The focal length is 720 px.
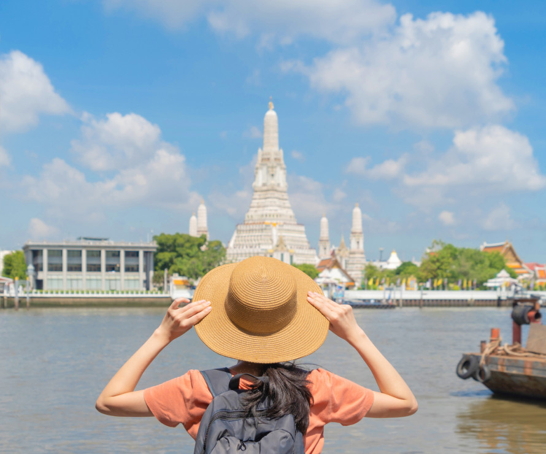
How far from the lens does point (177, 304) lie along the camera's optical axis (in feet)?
9.62

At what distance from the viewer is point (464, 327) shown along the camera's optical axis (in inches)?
1874

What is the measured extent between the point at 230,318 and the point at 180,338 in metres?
34.8

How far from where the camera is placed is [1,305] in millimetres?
76688

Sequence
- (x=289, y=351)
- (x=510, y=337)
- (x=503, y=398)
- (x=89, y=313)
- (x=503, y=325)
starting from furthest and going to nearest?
(x=89, y=313) → (x=503, y=325) → (x=510, y=337) → (x=503, y=398) → (x=289, y=351)

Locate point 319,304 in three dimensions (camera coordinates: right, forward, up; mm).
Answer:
(179, 2795, -300)

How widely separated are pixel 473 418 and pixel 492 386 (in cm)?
240

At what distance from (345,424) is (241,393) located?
70 centimetres

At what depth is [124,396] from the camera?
2838 mm

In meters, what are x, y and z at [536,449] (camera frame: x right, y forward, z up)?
(4.15, 11.41, -3.51)

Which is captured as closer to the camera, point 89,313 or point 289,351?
point 289,351

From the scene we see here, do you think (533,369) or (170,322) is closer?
(170,322)

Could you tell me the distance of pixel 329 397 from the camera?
2.81 metres

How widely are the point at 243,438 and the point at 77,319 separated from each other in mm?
52801

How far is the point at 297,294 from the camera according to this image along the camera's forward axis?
2.82 meters

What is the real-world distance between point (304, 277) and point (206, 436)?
76 cm

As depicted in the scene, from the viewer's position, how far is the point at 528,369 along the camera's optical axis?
1496cm

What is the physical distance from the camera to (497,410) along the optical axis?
14789mm

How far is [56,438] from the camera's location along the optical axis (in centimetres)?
1257

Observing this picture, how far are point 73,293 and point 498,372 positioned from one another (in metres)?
69.2

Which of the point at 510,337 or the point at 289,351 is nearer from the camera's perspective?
the point at 289,351

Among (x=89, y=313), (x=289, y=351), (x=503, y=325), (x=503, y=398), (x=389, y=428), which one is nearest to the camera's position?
(x=289, y=351)

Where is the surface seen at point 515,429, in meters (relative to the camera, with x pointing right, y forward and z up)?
(4.32, 12.93, -3.62)
